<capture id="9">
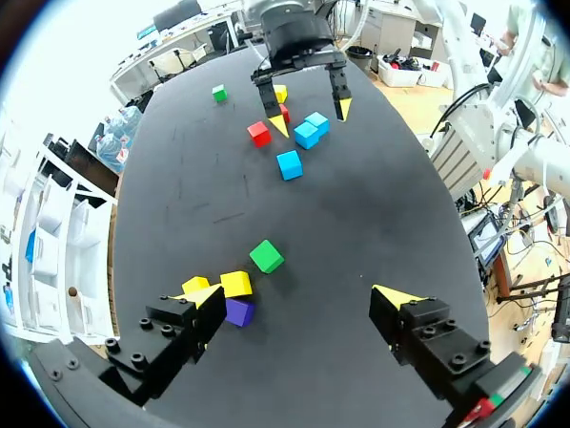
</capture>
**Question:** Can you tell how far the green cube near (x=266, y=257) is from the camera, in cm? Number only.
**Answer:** 24.8

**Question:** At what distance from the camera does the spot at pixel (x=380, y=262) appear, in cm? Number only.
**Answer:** 24.6

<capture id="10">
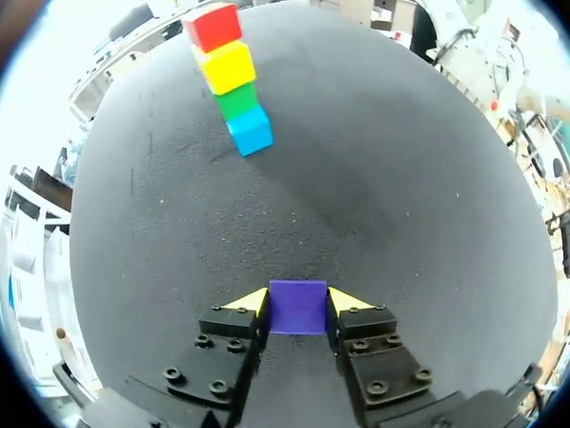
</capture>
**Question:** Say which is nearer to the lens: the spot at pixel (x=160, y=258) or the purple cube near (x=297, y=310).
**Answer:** purple cube near (x=297, y=310)

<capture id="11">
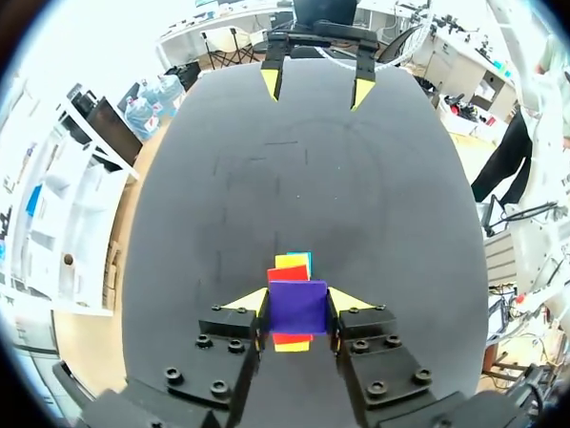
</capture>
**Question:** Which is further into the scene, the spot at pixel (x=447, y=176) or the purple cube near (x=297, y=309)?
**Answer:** spot at pixel (x=447, y=176)

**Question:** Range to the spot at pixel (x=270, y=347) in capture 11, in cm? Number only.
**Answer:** 22.7

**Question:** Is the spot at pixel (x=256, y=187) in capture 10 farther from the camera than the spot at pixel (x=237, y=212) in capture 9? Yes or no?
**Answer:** No

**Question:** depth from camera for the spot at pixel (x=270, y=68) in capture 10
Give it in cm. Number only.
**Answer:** 22.1

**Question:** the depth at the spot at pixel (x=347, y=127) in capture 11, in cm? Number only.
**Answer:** 35.1

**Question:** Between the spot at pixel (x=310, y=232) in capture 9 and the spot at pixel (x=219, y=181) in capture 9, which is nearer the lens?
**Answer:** spot at pixel (x=310, y=232) in capture 9

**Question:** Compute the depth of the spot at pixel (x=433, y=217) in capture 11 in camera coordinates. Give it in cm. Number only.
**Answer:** 26.7

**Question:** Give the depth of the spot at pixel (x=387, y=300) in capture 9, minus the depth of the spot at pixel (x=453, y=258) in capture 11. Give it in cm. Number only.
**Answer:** -15.3

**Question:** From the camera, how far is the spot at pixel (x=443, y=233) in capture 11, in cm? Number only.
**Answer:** 25.4

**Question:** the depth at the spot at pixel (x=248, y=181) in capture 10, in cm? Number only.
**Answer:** 16.3

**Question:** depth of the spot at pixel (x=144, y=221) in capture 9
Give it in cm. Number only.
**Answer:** 33.6

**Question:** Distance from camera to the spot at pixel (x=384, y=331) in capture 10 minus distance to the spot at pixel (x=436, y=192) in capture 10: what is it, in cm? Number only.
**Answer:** -7.8

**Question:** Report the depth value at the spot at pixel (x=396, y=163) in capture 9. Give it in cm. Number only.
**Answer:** 29.7

